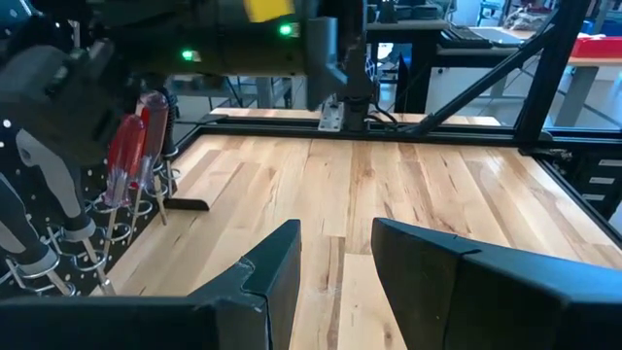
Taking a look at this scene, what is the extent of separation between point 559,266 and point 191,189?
573mm

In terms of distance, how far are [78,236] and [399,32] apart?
3.654 feet

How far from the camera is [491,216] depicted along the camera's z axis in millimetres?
483

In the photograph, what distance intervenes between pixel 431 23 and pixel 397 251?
1.200m

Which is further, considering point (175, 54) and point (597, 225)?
point (597, 225)

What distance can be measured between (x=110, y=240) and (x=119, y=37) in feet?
0.769

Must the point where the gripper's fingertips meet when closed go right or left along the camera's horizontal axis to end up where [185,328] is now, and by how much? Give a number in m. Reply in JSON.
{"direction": "left", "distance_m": 0.025}

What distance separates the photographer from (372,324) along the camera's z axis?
0.333 metres

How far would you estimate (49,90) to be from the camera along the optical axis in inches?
5.57

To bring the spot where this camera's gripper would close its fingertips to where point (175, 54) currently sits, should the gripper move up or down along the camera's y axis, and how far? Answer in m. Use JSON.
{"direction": "up", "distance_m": 0.090}

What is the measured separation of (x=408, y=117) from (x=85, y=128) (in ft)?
2.553

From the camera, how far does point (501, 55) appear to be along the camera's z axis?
1043 millimetres

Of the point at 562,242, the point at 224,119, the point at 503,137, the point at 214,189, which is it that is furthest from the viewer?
the point at 224,119

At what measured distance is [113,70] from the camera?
173 mm

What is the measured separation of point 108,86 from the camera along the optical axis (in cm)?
16.9

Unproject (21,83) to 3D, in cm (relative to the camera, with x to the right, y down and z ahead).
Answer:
(-12.7, -4.1, 13.6)

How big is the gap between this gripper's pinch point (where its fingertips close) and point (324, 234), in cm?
35.0

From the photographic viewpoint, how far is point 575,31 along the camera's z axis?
538 mm

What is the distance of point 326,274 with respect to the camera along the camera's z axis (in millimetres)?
390

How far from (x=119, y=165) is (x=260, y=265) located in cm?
28.3

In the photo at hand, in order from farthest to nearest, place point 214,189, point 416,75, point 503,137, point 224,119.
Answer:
1. point 416,75
2. point 224,119
3. point 503,137
4. point 214,189

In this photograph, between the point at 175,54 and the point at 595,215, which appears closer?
the point at 175,54

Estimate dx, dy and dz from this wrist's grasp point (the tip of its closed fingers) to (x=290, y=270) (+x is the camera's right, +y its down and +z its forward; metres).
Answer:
(-0.016, 0.005, -0.028)

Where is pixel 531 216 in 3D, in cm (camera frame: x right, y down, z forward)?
(33.5, 5.9, 48.1)

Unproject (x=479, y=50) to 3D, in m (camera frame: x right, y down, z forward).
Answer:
(0.566, -0.437, 1.064)

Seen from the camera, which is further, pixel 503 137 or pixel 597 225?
pixel 503 137

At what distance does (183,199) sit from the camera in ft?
1.648
